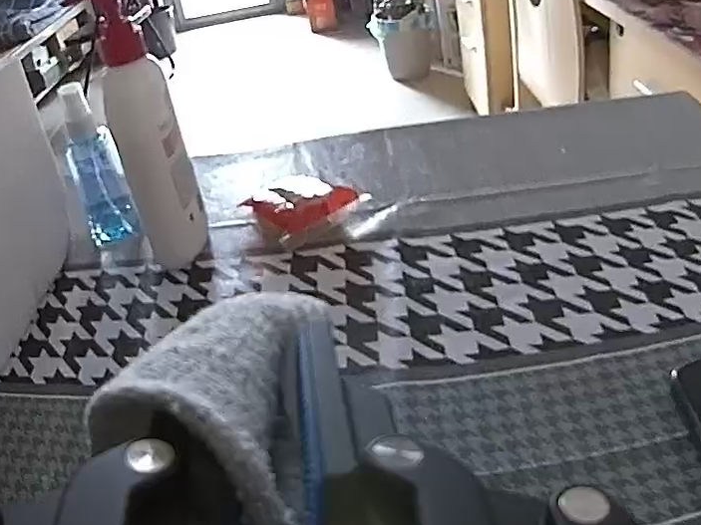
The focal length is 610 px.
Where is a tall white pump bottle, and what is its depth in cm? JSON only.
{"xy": [155, 157], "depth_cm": 38.8}
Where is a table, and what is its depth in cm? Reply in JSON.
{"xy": [567, 268], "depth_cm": 33.8}
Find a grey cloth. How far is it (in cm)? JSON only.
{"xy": [227, 379], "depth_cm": 8.8}
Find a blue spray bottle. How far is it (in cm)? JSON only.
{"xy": [90, 179], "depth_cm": 44.7}
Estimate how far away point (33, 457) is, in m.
0.294
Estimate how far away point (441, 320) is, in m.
0.329
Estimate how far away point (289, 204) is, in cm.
42.6
